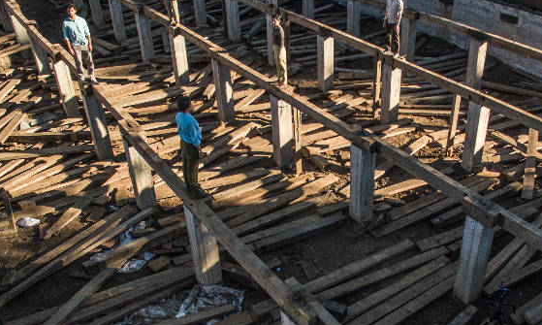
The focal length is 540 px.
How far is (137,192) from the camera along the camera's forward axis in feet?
28.9

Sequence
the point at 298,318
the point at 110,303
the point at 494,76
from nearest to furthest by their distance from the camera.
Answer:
1. the point at 298,318
2. the point at 110,303
3. the point at 494,76

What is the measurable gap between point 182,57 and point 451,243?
7.89 metres

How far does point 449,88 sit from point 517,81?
4356mm

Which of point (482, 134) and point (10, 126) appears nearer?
point (482, 134)

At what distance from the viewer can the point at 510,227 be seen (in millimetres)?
6107

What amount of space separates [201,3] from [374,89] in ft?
25.8

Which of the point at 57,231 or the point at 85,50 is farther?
the point at 85,50

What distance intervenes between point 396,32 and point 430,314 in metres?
6.47

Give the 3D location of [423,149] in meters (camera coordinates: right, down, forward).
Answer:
(2.94, -0.24, 10.24)

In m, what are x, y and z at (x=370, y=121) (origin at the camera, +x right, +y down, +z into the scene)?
(2.14, -0.87, 11.41)

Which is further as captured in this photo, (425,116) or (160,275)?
(425,116)

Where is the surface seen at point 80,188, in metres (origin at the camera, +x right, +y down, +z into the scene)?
(-3.30, 0.45, 9.68)

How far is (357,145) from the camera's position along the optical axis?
7788mm

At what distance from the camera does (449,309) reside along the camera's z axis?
22.4 feet

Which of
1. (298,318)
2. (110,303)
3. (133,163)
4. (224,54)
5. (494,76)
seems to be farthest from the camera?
(494,76)

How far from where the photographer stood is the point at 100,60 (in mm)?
15238

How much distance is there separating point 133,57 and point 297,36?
15.5 ft

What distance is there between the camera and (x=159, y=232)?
8354 millimetres

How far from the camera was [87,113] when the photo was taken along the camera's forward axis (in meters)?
10.0

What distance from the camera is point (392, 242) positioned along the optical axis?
8106 millimetres

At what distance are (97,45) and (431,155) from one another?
411 inches

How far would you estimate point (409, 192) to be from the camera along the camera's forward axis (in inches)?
356
